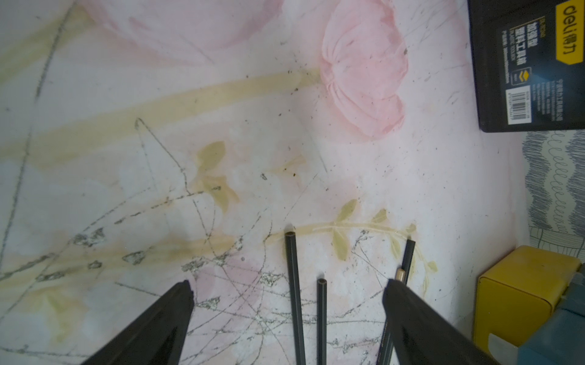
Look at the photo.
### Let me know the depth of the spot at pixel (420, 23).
20 cm

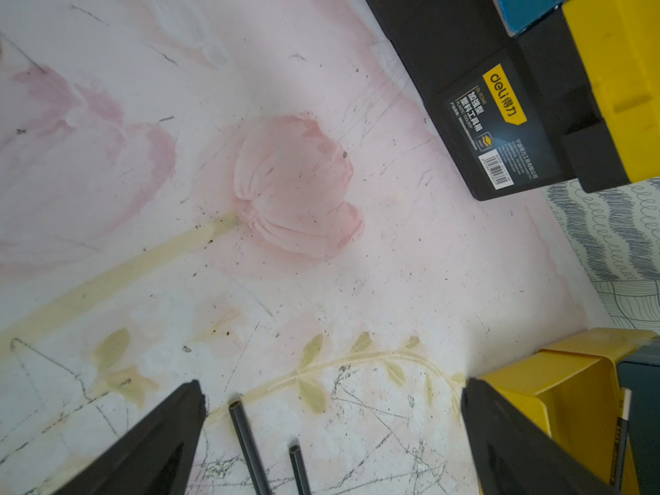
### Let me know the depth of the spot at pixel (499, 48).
23 cm

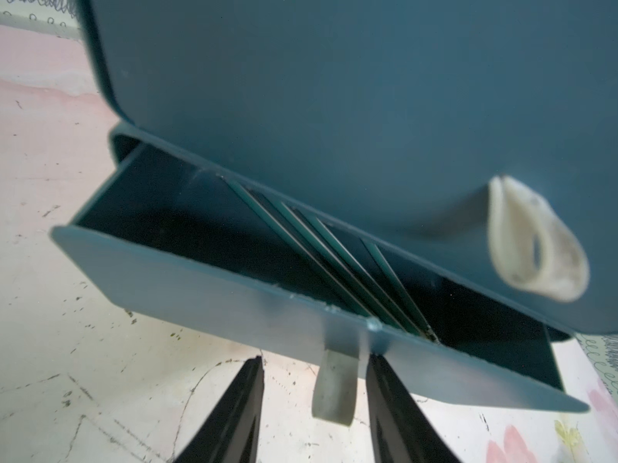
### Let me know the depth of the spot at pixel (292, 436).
19 cm

